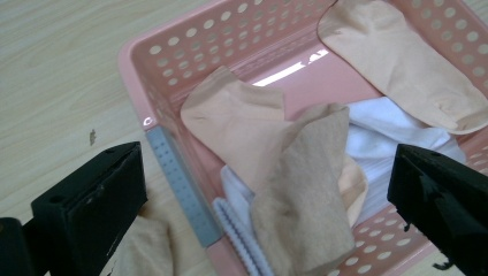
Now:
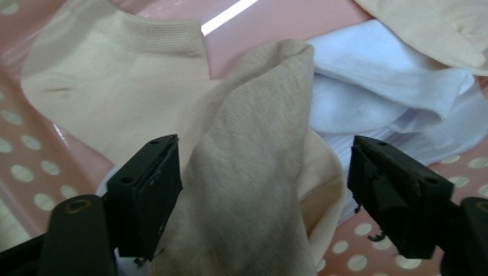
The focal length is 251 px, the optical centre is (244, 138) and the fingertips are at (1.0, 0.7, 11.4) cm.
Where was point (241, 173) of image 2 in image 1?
[310, 165]
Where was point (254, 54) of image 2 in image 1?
[314, 109]
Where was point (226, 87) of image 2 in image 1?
[297, 125]
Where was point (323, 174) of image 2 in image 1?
[354, 180]
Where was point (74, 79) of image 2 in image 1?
[208, 113]
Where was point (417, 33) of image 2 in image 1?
[412, 106]
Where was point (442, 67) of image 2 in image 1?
[427, 126]
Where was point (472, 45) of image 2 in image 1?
[448, 116]
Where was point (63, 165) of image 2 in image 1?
[197, 160]
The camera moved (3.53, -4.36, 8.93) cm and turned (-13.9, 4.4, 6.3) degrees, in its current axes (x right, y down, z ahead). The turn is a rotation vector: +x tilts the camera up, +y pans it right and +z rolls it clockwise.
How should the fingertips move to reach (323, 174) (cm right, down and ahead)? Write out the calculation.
In image 1: (354, 180)
Lens distortion: small
Corrected for the turn = (354, 180) rotated by (13.9, -4.4, -6.3) degrees = (332, 108)
Parallax in y = 108 − 174 = -66 px
Pixels from centre = 108 − 138 = -30 px
Depth = (focal length × move down − pixels from centre × move ahead) / parallax = (251 × (-4.36) − (-30) × 8.93) / (-66) = (-1094.36 − (-267.9)) / (-66) = -826.46 / (-66) = 12.5 cm
Right of the camera = (x − centre x) × depth / focal length = (323 − 244) × 12.5 / 251 = 3.9 cm
Down from the camera = (y − centre y) × depth / focal length = (174 − 138) × 12.5 / 251 = 1.8 cm
Offset = (right, down, depth) − fingertips = (3.9, 1.8, 12.5) − (1.0, 0.7, 11.4) = (2.9, 1.1, 1.1) cm
Between the fingers? maybe
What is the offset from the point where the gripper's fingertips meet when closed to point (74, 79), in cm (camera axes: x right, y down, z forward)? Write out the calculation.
In image 1: (208, 113)
Lens distortion: small
Corrected for the turn = (208, 113) rotated by (13.9, -4.4, -6.3) degrees = (179, 54)
Parallax in x = 179 − 74 = 105 px
Pixels from centre = 179 − 244 = -65 px
Depth = (focal length × move right − pixels from centre × move ahead) / parallax = (251 × 3.53 − (-65) × 8.93) / 105 = (886.03 − (-580.45)) / 105 = 1466.48 / 105 = 14.0 cm
Right of the camera = (x − centre x) × depth / focal length = (74 − 244) × 14.0 / 251 = -9.5 cm
Down from the camera = (y − centre y) × depth / focal length = (79 − 138) × 14.0 / 251 = -3.3 cm
Offset = (right, down, depth) − fingertips = (-9.5, -3.3, 14.0) − (1.0, 0.7, 11.4) = (-10.5, -4.0, 2.6) cm
Between the fingers? no
